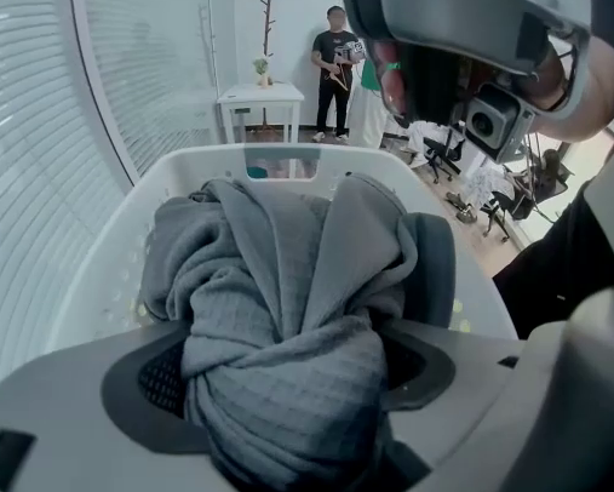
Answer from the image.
How far off is the spot at (368,101) from the spot at (143,154)?
[1] 3.4 feet
[2] 12.4 feet
[3] 1.8 feet
[4] 6.5 feet
-> [4]
Give me the range from the camera to the spot at (201,107).
[1] 2.4 feet
[2] 1.2 feet
[3] 0.6 feet
-> [1]
Is the gap between the camera and the spot at (120,188) smaller than 2 feet?
[1] No
[2] Yes
-> [2]
From the camera, how far is the spot at (368,101)?
[1] 16.4 feet
[2] 10.9 feet
[3] 4.9 feet
[4] 7.3 feet
-> [3]
what is distance between the spot at (120,188) and the spot at (258,129)
[1] 6.4 feet
[2] 16.7 feet
[3] 10.3 feet
[4] 27.1 feet
-> [3]
what's the real distance the spot at (201,107) to the spot at (275,57)
[1] 8.2 feet
[2] 5.8 feet
-> [2]
What distance is the spot at (143,154) from the camera at?
[1] 1.2 feet
[2] 0.6 feet
-> [1]
Work out which of the spot at (275,57) and the spot at (258,129) is closer to the camera.
[1] the spot at (258,129)
[2] the spot at (275,57)
-> [2]
